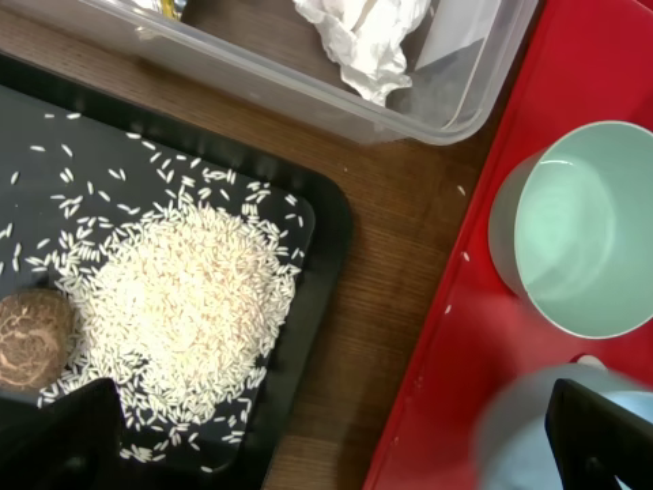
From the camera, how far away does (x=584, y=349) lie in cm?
29.5

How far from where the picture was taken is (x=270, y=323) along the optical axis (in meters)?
0.247

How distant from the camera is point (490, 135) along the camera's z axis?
0.268 meters

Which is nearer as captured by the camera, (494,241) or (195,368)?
(195,368)

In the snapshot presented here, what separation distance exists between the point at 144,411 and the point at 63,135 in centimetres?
14.7

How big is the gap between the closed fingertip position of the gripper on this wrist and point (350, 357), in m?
0.171

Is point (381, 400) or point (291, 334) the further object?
point (381, 400)

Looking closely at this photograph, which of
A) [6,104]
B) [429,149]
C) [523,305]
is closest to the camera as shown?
[6,104]

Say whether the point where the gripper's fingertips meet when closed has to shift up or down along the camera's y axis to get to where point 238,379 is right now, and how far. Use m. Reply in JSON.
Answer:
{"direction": "down", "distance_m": 0.041}

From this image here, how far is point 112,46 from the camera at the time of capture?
0.710ft

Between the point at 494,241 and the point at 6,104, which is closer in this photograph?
the point at 6,104

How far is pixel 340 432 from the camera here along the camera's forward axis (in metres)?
0.266

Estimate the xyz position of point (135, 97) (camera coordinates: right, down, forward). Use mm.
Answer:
(-96, -75, 225)

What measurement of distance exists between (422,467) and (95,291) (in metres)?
0.220

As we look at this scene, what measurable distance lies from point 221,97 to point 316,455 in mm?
212

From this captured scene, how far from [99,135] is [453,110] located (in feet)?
0.554

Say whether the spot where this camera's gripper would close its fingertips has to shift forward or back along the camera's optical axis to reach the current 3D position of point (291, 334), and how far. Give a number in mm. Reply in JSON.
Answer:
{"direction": "forward", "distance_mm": 151}

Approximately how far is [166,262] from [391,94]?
0.148 metres

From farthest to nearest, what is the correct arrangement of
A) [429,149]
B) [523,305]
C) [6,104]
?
[523,305] > [429,149] > [6,104]

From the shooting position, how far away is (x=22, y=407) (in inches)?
8.83

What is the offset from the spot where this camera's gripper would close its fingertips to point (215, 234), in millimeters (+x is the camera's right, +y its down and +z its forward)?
(-60, -39, 141)

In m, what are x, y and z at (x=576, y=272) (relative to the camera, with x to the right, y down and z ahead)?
(0.164, 0.018, 0.284)

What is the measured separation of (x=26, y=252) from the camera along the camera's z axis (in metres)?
0.218

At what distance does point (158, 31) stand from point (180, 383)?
176 mm

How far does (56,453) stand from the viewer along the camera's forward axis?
7.5cm

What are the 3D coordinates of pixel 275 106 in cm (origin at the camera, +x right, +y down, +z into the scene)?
(-2.6, -7.1, 22.7)

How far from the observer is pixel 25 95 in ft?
0.696
